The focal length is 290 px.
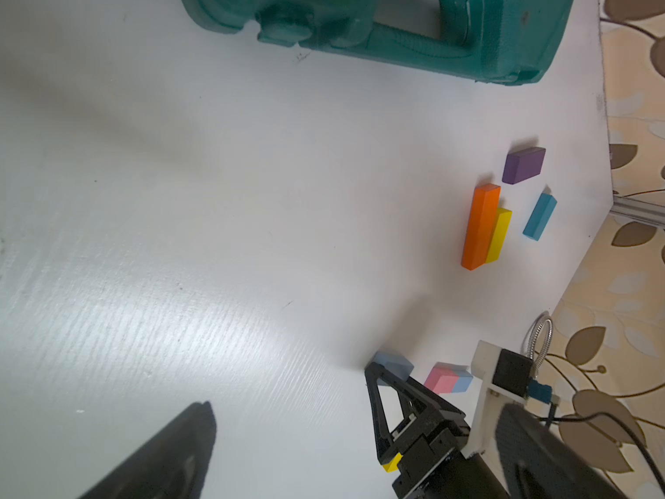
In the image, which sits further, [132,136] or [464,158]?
[464,158]

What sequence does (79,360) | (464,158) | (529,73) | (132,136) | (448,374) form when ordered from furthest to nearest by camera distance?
(448,374)
(464,158)
(529,73)
(79,360)
(132,136)

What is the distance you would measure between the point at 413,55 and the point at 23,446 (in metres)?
0.275

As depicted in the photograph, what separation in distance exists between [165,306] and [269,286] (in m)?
0.060

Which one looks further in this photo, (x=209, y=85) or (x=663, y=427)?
(x=663, y=427)

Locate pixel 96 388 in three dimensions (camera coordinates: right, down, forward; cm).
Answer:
(-12.6, 7.0, 16.8)

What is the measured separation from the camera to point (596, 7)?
30.9cm

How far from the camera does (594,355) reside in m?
0.642

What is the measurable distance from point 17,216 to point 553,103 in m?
0.459

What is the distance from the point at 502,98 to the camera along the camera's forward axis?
271mm

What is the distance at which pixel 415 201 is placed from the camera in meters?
0.254

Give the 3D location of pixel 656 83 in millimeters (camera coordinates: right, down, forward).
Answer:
(457, -220, 377)

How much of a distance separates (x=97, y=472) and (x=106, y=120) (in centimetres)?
18.7

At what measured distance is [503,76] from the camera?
0.187 m

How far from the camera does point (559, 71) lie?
311 millimetres

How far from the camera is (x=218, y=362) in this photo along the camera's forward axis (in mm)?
203

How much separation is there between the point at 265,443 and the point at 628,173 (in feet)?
2.659

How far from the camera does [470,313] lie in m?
0.397

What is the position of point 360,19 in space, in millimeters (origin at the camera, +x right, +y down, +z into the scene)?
(12, -87, 119)

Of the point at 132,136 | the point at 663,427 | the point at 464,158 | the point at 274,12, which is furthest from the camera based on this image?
the point at 663,427

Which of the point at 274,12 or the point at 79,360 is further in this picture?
the point at 79,360

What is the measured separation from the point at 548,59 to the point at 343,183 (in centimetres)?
16.6

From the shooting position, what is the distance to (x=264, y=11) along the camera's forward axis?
11.5 centimetres
